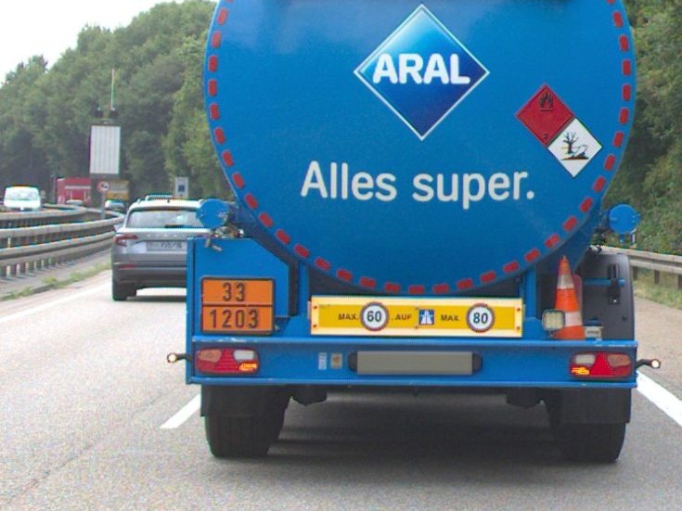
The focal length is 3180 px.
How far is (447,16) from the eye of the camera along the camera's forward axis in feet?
54.2

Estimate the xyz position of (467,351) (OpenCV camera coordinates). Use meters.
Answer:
(0.65, 0.49, 16.47)

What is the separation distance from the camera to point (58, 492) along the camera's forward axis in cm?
1724

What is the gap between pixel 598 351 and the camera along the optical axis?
16567 millimetres

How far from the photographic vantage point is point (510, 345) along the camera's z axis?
16371mm

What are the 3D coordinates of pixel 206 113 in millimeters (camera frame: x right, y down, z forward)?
(-708, -747, 16862)

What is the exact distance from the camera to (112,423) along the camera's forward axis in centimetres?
2340

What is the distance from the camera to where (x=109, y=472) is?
1867 centimetres

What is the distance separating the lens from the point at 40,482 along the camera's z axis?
17.9 meters

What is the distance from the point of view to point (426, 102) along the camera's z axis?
54.3 feet

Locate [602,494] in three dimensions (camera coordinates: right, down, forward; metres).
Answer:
(1.45, 1.31, 17.55)

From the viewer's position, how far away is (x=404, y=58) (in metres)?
16.5
